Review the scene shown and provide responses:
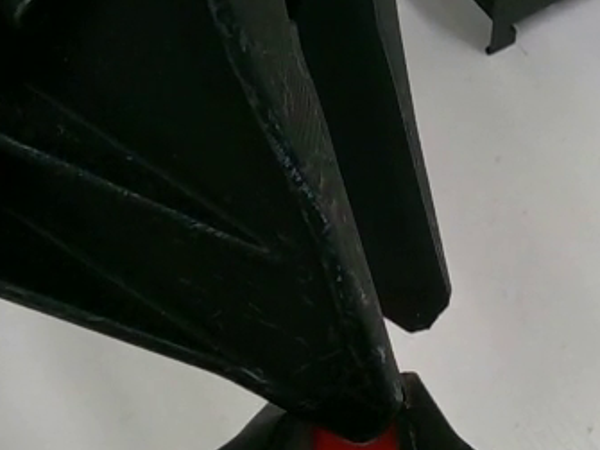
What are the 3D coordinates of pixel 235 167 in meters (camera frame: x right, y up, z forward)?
(-0.009, 0.008, 0.103)

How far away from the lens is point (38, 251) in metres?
0.115

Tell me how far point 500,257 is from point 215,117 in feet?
1.009

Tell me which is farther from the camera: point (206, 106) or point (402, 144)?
point (402, 144)

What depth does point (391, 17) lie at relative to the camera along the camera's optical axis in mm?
141

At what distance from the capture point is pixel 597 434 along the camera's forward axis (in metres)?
0.327

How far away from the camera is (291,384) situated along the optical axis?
116 mm

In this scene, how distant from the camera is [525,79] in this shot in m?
0.433

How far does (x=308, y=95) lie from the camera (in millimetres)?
103

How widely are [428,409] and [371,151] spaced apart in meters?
0.053

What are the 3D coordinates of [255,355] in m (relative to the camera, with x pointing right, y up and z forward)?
(-0.007, -0.021, 0.115)

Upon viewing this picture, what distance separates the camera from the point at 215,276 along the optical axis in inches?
4.39

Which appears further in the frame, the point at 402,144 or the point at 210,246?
the point at 402,144

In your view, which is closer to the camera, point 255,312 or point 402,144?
point 255,312

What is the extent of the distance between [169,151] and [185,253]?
1.6cm

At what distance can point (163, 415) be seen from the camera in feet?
1.229

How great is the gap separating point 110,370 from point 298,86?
32.5cm

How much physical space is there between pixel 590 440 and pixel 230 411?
18.4 cm

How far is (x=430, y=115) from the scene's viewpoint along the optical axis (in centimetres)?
43.3

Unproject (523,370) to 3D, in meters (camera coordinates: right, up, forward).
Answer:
(0.115, -0.074, 0.349)

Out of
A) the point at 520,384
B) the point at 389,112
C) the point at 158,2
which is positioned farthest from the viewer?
the point at 520,384

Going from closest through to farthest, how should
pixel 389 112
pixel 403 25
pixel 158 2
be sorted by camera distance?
pixel 158 2, pixel 389 112, pixel 403 25

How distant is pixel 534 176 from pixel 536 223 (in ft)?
0.099
